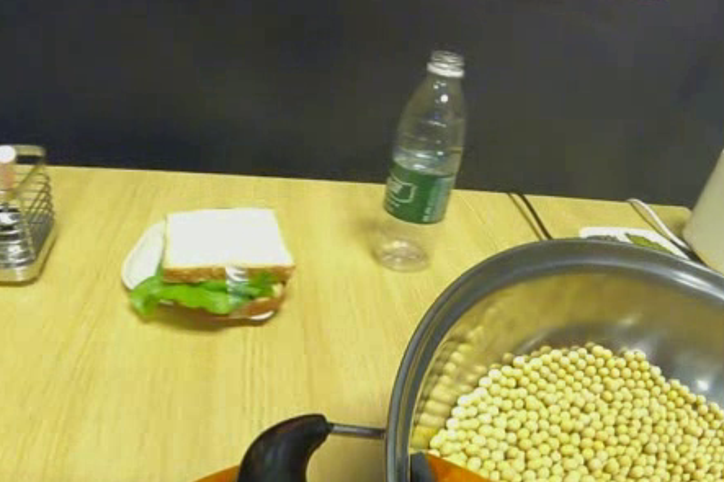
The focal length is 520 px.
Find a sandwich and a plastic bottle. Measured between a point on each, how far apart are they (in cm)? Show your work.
Sandwich: at (224, 270), depth ≈ 38.8 cm
Plastic bottle: at (435, 115), depth ≈ 42.4 cm
Difference across the image ≈ 22.1 cm
Depth difference = 42.4 − 38.8 = 3.6 cm
Total distance = √(difference across the image² + depth difference²) = √(22.1² + 3.6²) = 22.4 cm
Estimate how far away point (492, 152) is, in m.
0.68
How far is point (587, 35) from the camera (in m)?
0.59
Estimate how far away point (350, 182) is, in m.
0.71
